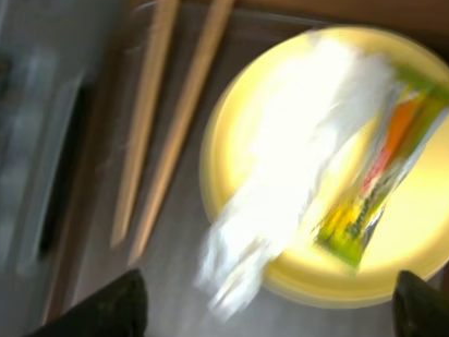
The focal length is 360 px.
Tell me the sideways offset of the plate at [429, 215] relative to the end effector. Answer in centimetres.
Right by 11.2 cm.
Depth to the plate at [429, 215], please. Answer in centimetres.
~24.2 cm.
